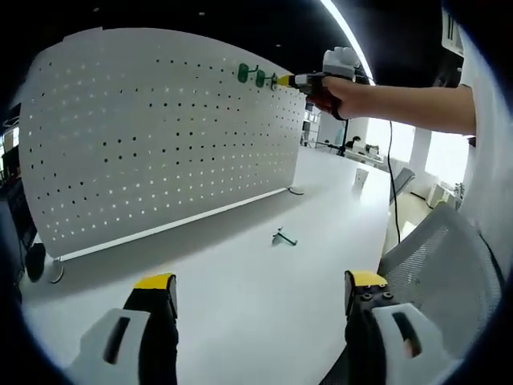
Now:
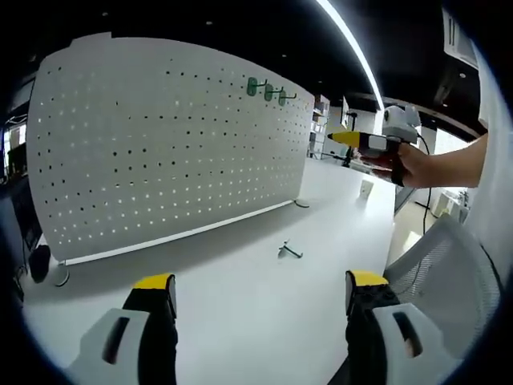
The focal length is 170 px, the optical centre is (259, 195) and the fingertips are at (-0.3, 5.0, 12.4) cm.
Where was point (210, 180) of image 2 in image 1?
[201, 168]
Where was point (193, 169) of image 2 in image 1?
[184, 156]
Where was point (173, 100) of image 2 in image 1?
[163, 88]
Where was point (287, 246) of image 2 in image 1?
[281, 233]
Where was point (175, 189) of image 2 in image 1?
[167, 177]
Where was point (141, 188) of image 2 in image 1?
[132, 177]
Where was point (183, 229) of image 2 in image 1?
[176, 218]
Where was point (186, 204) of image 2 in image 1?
[177, 193]
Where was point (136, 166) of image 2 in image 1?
[127, 155]
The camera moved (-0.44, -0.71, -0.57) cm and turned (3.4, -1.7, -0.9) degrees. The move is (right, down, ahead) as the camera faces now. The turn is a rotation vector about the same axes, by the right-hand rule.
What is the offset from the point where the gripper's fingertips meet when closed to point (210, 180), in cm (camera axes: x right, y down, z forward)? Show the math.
Match in image 1: (201, 168)
Lens distortion: small
Without the rotation = (201, 168) rotated by (-3.4, 1.7, 0.9) degrees = (207, 178)
Parallax in x = 207 - 210 = -3 px, too small to triangulate
Depth ~ 32.8 cm
Right of the camera ~ -9.7 cm
Down from the camera ~ -3.0 cm
From the fingertips = (right, down, depth) - fingertips = (-9.7, -3.0, 32.8) - (-0.3, 5.0, 12.4) = (-9.4, -8.0, 20.4) cm
Between the fingers? no
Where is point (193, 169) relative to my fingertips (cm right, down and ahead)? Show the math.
Match in image 1: (184, 156)
Lens distortion: small
Without the rotation = (184, 156) rotated by (-3.4, 1.7, 0.9) degrees = (191, 166)
Parallax in y = 166 - 169 = -3 px, too small to triangulate
Depth ~ 29.3 cm
Right of the camera ~ -12.0 cm
Down from the camera ~ -4.8 cm
From the fingertips = (right, down, depth) - fingertips = (-12.0, -4.8, 29.3) - (-0.3, 5.0, 12.4) = (-11.7, -9.8, 16.9) cm
Between the fingers? no
